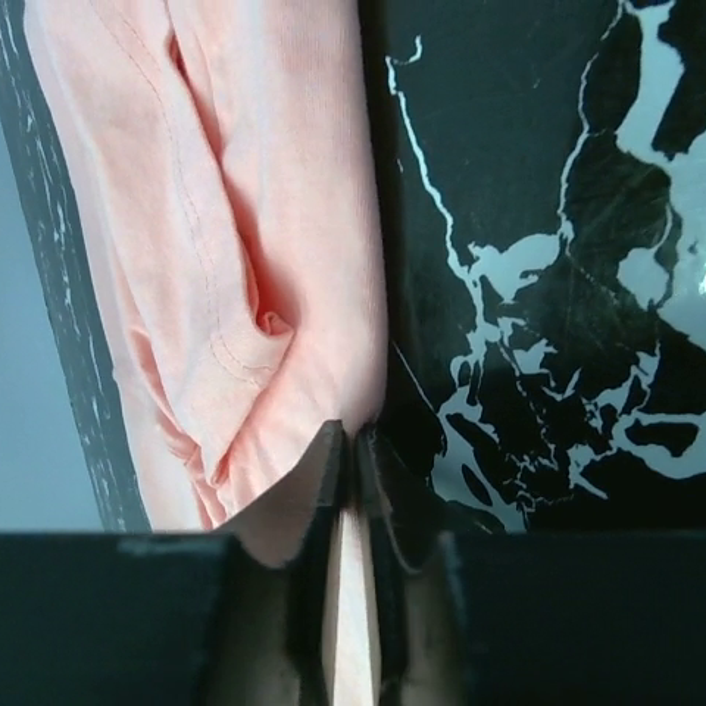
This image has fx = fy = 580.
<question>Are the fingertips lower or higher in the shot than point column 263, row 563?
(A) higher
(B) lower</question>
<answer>A</answer>
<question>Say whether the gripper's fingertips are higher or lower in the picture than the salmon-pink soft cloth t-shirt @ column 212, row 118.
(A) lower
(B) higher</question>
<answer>A</answer>
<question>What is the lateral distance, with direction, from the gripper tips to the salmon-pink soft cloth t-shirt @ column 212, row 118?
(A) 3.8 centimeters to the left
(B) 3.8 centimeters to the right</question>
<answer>A</answer>
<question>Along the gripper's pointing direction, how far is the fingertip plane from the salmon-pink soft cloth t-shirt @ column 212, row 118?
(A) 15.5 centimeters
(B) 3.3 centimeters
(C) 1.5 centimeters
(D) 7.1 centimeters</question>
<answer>D</answer>
